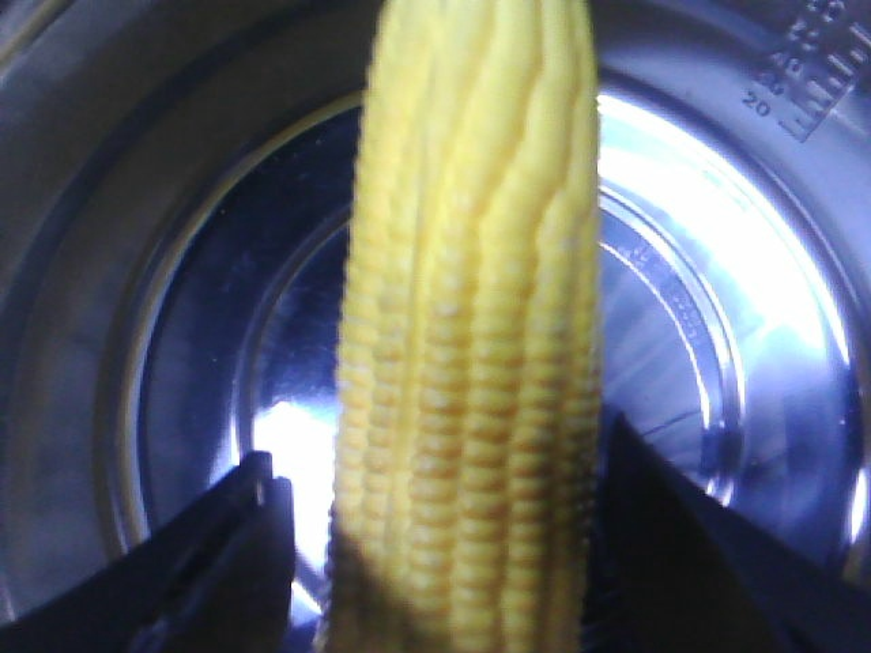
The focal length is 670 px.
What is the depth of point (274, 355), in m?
0.172
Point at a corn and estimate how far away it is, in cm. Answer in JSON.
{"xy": [467, 374], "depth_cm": 9.8}
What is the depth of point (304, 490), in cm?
16.3
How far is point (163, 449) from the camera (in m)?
0.163
